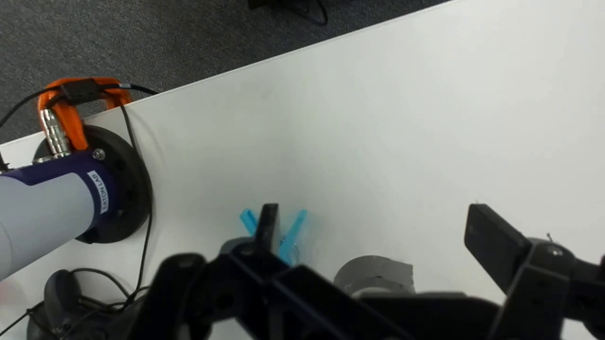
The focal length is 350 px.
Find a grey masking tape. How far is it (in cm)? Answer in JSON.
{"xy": [370, 272], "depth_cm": 39.0}
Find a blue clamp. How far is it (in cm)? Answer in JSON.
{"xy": [289, 249], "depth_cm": 43.5}
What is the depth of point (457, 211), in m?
0.402
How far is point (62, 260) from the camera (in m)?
0.498
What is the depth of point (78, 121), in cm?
42.2
